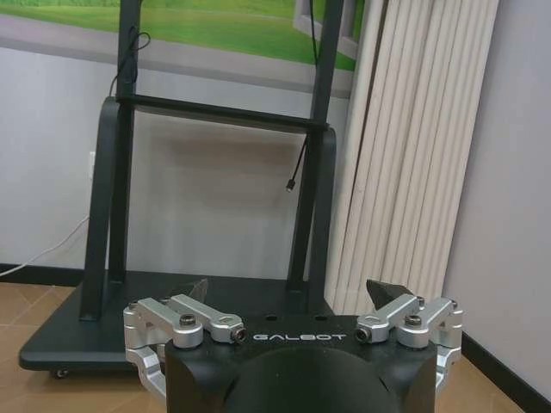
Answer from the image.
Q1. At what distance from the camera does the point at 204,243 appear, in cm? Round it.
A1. 110 centimeters

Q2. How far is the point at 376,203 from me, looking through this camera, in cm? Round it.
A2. 99 centimeters

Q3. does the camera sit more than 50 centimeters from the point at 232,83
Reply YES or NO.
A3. YES

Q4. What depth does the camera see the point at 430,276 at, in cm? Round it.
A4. 105 centimeters

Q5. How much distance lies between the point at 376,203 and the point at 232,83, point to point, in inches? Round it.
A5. 22 inches

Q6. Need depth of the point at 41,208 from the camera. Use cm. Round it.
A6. 102 centimeters

